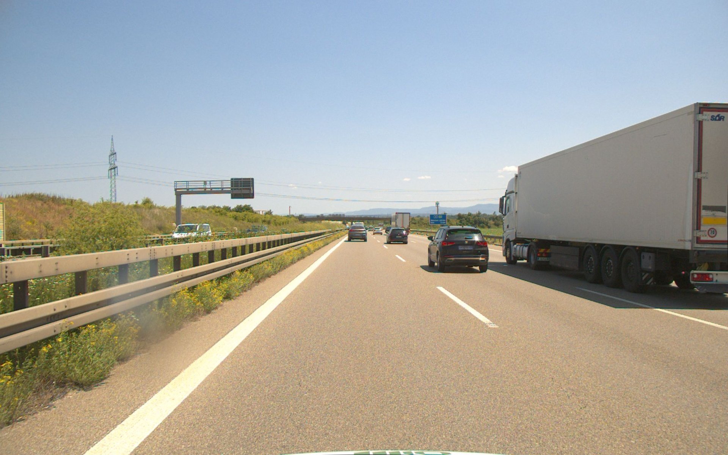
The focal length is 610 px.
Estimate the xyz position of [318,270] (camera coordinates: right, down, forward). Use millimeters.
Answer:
(-1881, 1619, 22234)

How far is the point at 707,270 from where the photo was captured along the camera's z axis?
1330cm

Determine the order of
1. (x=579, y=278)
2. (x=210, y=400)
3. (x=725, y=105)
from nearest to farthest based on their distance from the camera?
(x=210, y=400) < (x=725, y=105) < (x=579, y=278)

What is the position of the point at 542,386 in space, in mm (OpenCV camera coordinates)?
(1749, 1579, 6224)

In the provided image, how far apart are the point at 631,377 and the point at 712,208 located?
22.7 ft

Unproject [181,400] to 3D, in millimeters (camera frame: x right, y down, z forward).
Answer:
(-1682, 1507, 5476)

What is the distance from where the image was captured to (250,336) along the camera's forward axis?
8.79 metres

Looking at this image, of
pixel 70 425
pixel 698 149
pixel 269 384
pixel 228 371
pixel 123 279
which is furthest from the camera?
pixel 698 149

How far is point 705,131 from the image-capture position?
481 inches

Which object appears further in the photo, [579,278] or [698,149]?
[579,278]

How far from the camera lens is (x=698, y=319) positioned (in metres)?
11.0

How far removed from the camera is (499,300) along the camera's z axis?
13589mm

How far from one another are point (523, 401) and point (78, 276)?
5071 mm

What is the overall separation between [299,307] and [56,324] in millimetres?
6135

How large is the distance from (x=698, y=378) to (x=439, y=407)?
3178mm

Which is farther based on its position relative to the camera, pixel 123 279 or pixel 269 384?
pixel 123 279

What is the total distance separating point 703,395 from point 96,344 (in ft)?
19.5

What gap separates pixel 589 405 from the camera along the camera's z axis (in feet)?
17.9

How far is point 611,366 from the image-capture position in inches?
279

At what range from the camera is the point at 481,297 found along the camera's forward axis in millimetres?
14061

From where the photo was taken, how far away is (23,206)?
211ft

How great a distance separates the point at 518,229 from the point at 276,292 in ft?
46.2

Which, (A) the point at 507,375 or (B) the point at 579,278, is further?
(B) the point at 579,278
